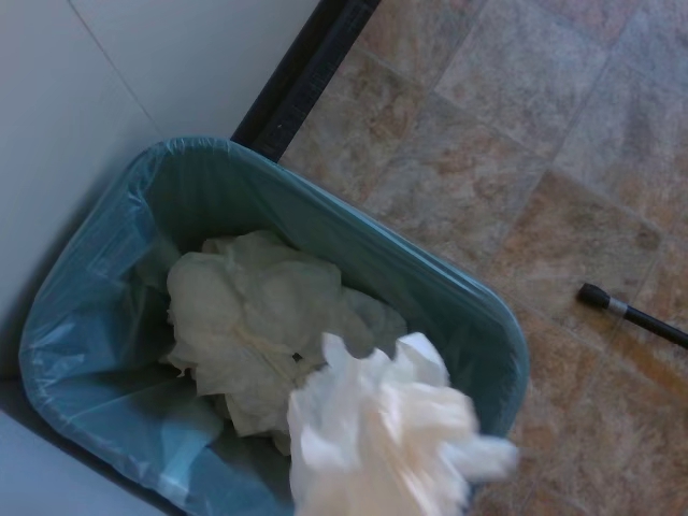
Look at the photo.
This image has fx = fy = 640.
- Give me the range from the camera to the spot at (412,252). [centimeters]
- ~51.9 centimeters.
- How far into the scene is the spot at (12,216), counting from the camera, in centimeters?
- ~42.2 centimeters.
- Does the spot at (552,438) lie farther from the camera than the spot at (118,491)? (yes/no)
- Yes.
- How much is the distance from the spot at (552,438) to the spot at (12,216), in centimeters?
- ~72.5 centimeters.
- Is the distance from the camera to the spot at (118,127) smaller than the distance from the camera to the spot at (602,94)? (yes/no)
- Yes.
